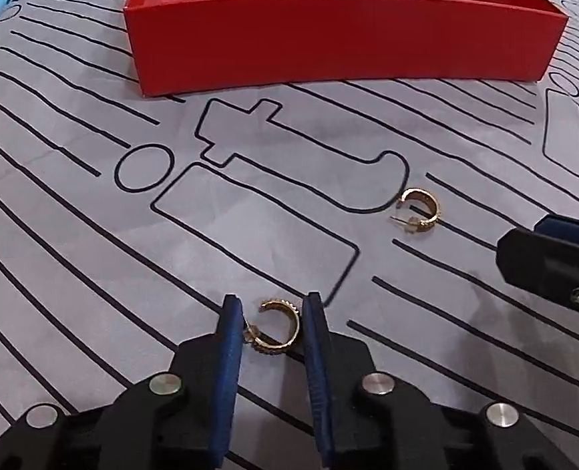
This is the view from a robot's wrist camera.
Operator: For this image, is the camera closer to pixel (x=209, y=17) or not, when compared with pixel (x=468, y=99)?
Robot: yes
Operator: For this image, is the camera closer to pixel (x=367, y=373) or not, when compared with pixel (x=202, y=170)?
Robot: yes
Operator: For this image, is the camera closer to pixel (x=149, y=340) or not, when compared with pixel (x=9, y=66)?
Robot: yes
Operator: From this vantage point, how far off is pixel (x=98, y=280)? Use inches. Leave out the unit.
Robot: 5.2
